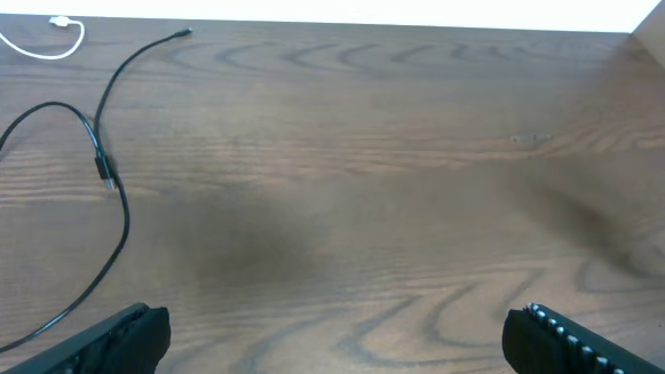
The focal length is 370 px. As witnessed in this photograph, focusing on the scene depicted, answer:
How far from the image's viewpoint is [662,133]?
27.81 inches

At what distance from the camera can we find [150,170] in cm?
46.9

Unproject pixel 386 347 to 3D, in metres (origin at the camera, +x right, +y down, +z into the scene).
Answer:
(0.059, 0.175, 0.400)

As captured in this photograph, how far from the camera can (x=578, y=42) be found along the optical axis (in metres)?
0.831

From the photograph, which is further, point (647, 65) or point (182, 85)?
point (647, 65)

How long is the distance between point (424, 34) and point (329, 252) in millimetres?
509

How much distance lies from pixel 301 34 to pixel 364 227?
0.386 m

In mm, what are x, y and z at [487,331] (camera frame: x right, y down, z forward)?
(182, 170, 429)

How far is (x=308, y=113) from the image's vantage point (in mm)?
568

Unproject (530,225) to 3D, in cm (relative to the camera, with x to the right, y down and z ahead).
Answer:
(28.5, 5.6, 52.7)

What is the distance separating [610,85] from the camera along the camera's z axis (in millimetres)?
763

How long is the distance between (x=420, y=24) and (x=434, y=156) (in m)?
0.335

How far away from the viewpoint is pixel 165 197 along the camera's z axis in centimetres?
45.3

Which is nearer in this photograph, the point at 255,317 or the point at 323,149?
the point at 255,317

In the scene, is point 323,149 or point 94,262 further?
point 323,149

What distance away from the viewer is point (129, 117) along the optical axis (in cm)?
50.7

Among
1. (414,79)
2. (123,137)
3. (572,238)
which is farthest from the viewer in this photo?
(414,79)

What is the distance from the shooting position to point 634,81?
2.586 feet

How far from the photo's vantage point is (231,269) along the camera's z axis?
1.371 ft

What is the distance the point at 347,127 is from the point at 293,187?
0.453ft

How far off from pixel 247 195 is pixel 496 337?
1.135 ft

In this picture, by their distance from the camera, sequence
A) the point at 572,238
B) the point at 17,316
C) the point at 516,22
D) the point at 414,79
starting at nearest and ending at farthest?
the point at 17,316 → the point at 572,238 → the point at 414,79 → the point at 516,22

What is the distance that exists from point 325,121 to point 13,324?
0.429 metres
